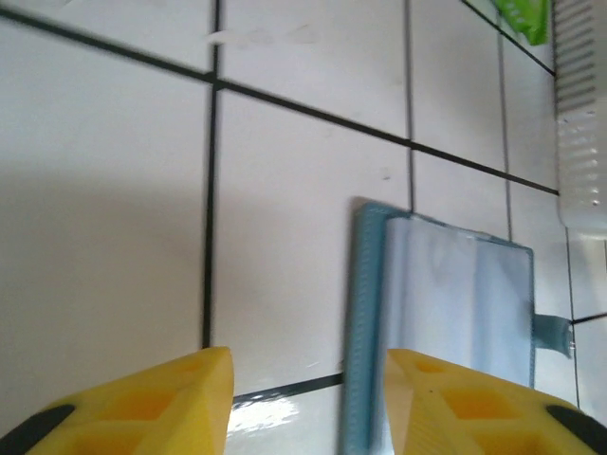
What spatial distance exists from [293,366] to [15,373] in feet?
0.254

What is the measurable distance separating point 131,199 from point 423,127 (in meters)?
0.142

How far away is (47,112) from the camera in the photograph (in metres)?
0.090

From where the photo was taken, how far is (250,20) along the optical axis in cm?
12.8

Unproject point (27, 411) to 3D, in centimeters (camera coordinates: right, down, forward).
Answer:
(-6.2, 4.1, 8.4)

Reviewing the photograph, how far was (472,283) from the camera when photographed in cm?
18.1

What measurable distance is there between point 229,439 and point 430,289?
0.314 ft

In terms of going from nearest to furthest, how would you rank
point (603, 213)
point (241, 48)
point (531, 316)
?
point (241, 48) < point (531, 316) < point (603, 213)

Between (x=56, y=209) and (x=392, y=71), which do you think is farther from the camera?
(x=392, y=71)

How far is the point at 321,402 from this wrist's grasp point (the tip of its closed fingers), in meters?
0.049

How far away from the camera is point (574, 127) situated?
285 mm

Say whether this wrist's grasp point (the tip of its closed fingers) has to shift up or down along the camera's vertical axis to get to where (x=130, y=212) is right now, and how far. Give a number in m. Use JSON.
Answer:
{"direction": "up", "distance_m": 0.039}

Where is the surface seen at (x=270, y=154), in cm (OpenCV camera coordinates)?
(-1.1, -2.6, 12.9)

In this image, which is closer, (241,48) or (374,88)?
(241,48)

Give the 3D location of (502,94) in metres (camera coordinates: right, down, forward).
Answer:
(0.131, -0.088, 0.242)

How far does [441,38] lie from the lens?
0.203m

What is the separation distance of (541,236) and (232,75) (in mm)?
244

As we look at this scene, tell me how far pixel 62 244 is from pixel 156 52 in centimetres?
5.9

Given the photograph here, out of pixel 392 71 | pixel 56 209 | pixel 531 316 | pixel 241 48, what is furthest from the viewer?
pixel 531 316

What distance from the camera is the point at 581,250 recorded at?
1.027ft

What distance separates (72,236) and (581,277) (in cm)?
36.3

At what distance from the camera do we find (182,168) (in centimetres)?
11.0

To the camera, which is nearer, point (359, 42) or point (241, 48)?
point (241, 48)

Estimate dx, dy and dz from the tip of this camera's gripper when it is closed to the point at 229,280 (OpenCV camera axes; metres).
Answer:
(-0.024, -0.019, 0.022)

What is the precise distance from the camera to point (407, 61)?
0.181m

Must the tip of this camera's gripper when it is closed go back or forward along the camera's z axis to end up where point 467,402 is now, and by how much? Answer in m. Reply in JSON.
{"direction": "back", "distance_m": 0.023}

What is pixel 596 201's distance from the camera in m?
0.265
